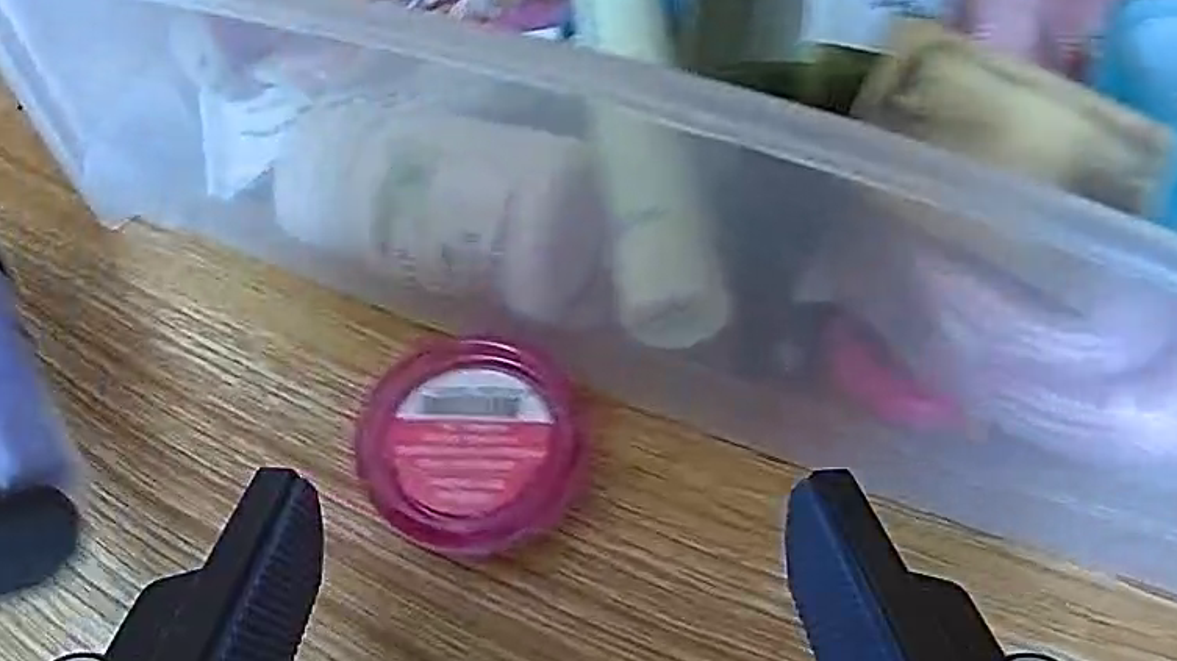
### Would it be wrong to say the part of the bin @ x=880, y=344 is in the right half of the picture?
no

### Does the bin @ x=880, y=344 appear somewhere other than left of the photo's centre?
yes

